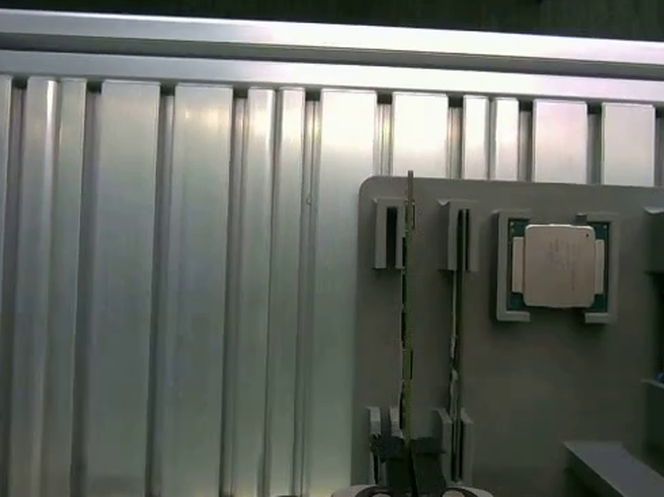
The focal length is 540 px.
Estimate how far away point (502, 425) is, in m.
0.288
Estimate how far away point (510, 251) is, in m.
0.281
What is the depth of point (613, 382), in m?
0.292
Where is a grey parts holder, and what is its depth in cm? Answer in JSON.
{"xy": [557, 377], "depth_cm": 29.0}
